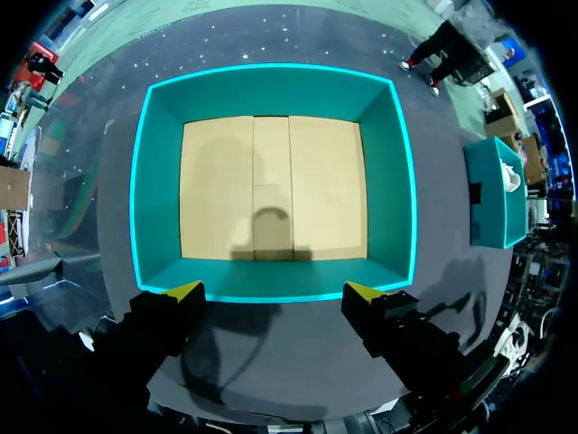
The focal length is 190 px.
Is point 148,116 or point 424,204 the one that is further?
point 424,204

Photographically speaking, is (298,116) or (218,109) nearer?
(218,109)

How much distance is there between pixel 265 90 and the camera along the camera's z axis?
0.251 m

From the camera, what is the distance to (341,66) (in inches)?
13.08

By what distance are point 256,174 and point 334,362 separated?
0.454 m

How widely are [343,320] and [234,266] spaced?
253 millimetres

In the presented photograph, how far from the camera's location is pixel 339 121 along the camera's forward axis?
0.334 m

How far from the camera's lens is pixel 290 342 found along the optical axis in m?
0.342

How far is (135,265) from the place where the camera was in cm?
19.2

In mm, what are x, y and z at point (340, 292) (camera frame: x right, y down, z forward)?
(68, 88, 201)

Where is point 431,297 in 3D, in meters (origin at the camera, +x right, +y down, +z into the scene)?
(0.393, 0.216, 0.356)

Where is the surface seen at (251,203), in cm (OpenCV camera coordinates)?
(-5.3, -2.1, 33.0)

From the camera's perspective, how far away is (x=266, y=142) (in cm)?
32.9

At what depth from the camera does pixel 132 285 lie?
0.325 meters

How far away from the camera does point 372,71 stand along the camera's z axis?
33.5cm

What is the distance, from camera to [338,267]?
0.961ft

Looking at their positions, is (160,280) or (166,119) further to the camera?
(166,119)

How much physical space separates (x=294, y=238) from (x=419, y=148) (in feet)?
1.182

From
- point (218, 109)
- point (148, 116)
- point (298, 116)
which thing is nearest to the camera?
point (148, 116)

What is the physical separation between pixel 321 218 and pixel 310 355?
1.018ft

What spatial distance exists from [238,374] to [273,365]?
0.312 feet

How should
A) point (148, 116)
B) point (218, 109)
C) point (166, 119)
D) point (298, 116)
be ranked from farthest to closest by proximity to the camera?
point (298, 116), point (218, 109), point (166, 119), point (148, 116)

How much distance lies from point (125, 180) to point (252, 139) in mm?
309
